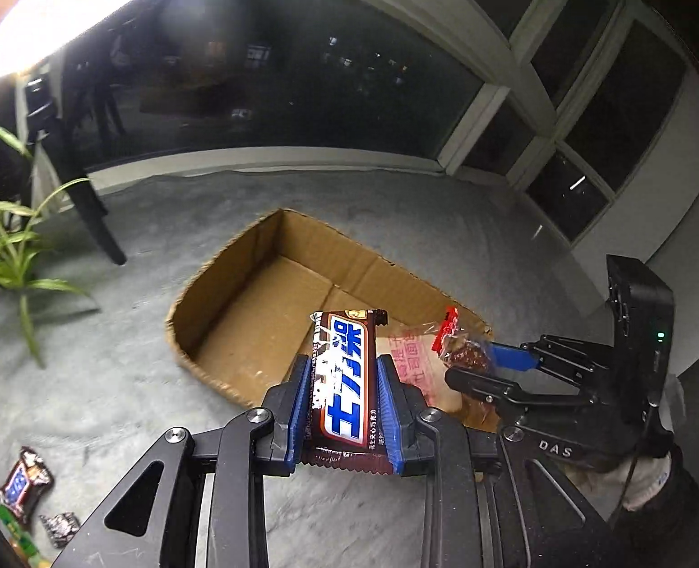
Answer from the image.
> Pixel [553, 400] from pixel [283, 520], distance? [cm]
Approximately 19.5 cm.
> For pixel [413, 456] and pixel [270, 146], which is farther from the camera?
Pixel [270, 146] is farther.
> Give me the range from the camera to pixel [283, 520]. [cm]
About 14.1 cm from the camera.
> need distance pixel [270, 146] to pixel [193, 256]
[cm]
The distance is about 25.5 cm.
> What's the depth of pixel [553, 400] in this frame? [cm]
11.7 cm from the camera.
